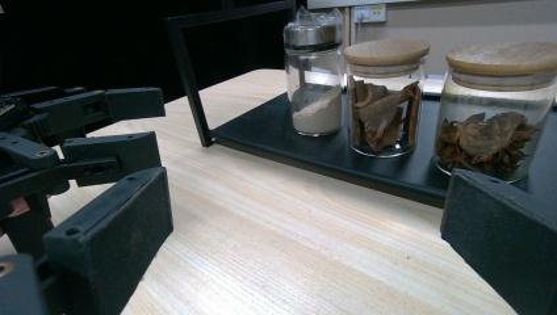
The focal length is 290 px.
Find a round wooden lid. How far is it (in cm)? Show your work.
Position in the image: (388, 53)
Edges: (343, 52), (427, 52)
Apparent size = 427 - 343 = 84 px
Physical size ≈ 6.3 cm
Depth = focal length × physical size / apparent size = 290 × 6.3 / 84 = 21.8 cm
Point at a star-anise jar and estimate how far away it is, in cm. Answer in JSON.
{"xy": [499, 88], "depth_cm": 17.3}
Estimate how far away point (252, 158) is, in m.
0.30
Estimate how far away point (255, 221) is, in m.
0.21
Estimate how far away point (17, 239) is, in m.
0.18
